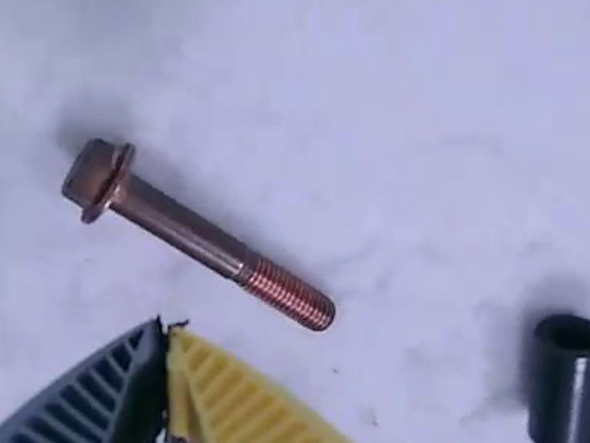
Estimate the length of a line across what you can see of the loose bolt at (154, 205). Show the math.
True size ≈ 6.2 cm
Edge pixels: (72, 167), (293, 271)
Size in pixels = sqrt((293 - 72)^2 + (271 - 167)^2) = 244 px
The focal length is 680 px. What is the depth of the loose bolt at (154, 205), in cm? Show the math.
Distance from the camera = focal length * true size / size in pixels = 680 * 6.2 / 244 = 17.3 cm
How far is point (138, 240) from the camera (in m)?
0.173
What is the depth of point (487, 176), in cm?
16.7
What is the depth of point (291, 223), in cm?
17.2
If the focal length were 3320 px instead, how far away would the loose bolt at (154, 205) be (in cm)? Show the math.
Distance from the camera = focal length * true size / size in pixels = 3320 * 6.2 / 244 = 84.4 cm
